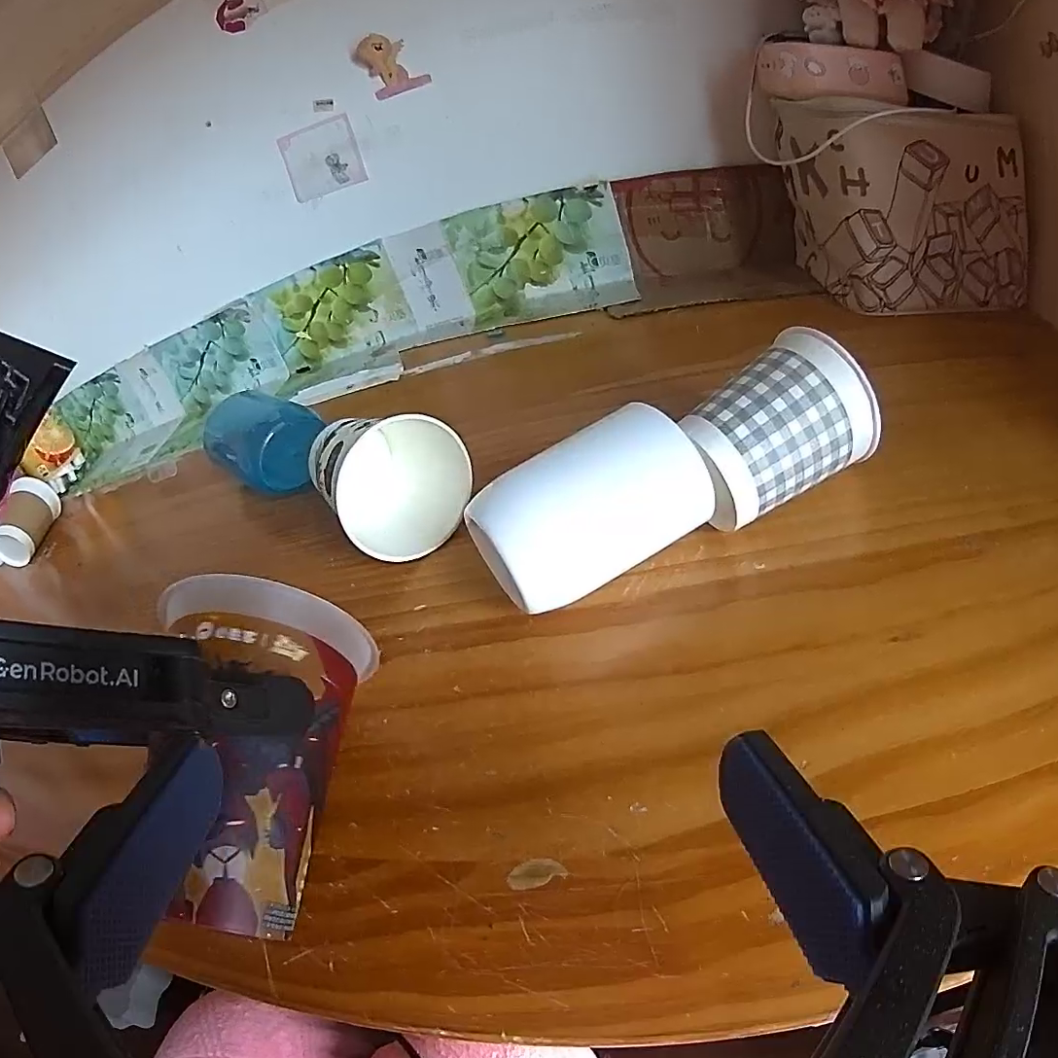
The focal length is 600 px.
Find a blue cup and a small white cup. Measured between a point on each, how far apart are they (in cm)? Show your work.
Blue cup: at (261, 437), depth: about 37.2 cm
Small white cup: at (396, 480), depth: about 28.7 cm
Gap across the image: about 11.1 cm
Depth gap = 37.2 - 28.7 = 8.5 cm
Total distance = sqrt(gap across the image^2 + depth gap^2) = sqrt(11.1^2 + 8.5^2) = 14.0 cm
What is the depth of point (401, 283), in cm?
52.6
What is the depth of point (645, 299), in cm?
46.0
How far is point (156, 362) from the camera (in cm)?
60.2
